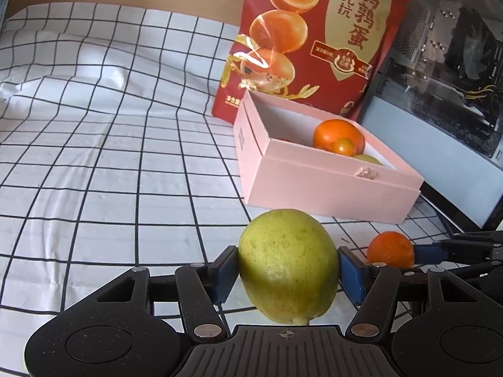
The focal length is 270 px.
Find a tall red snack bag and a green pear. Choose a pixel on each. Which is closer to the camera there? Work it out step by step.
Tall red snack bag: at (321, 18), depth ≈ 34.5 cm
Green pear: at (286, 252), depth ≈ 11.8 cm
Comparison: 11.8 < 34.5
Closer to the camera: green pear
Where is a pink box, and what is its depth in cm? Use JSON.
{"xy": [280, 173], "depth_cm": 22.9}
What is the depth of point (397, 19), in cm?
37.6
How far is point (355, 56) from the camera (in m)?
0.38
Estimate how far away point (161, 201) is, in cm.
20.3
